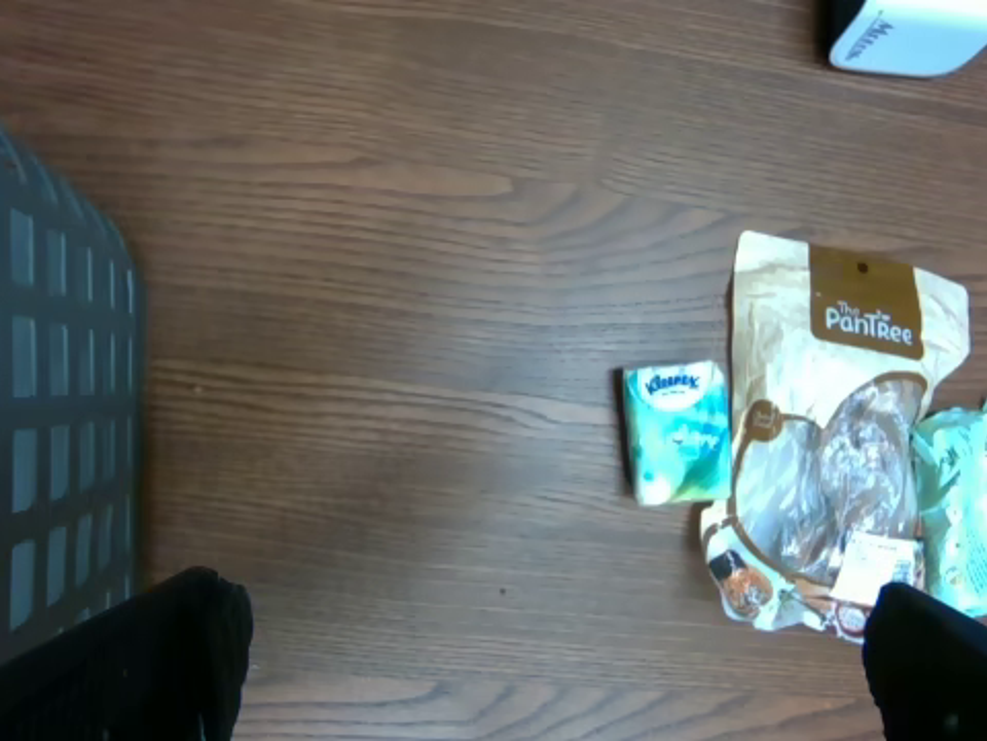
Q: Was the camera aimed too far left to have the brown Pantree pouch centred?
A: yes
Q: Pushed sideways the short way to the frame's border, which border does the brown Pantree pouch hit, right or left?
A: right
